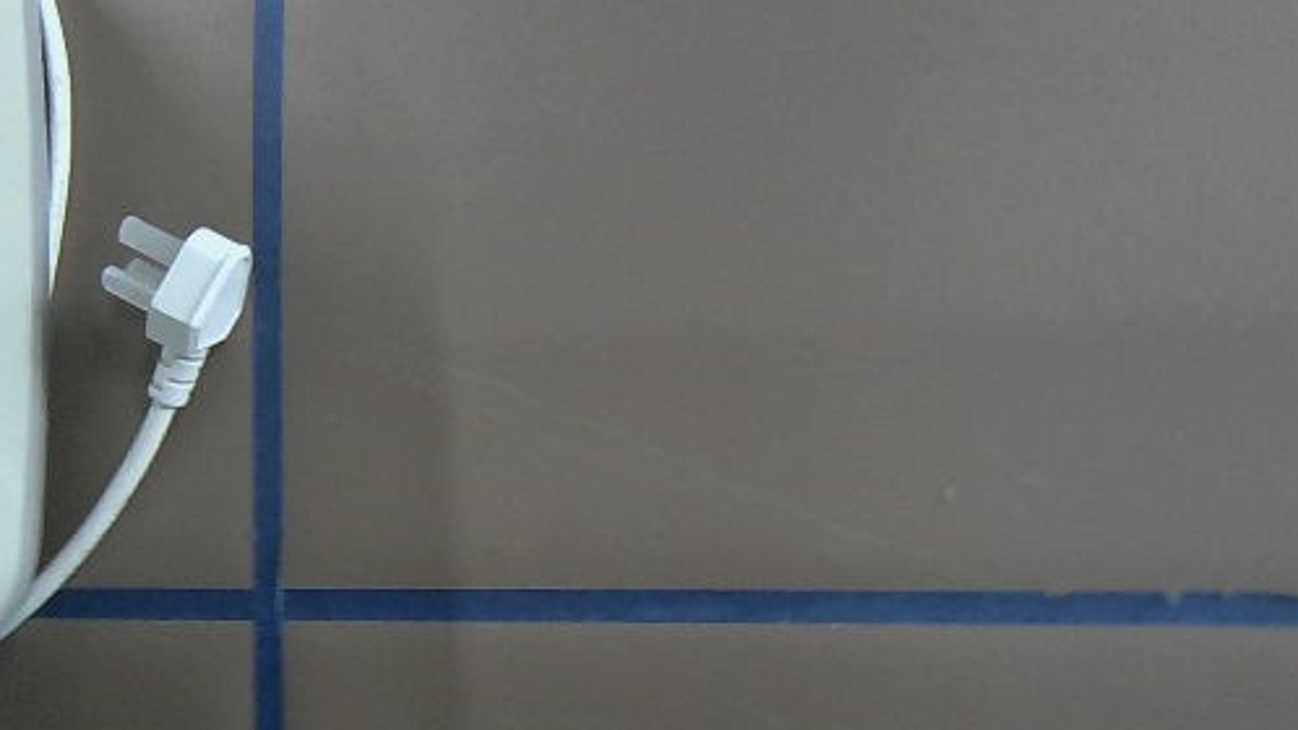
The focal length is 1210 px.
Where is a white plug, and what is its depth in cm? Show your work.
Location: (186, 285)
Edge pixels: (101, 282), (224, 332)
Size in pixels = sqrt((224 - 101)^2 + (332 - 282)^2) = 133 px
Real size: about 3.9 cm
Depth = focal length * real size / size in pixels = 1210 * 3.9 / 133 = 35.5 cm
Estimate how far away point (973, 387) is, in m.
0.350
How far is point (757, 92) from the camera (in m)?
0.364
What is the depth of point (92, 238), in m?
0.392
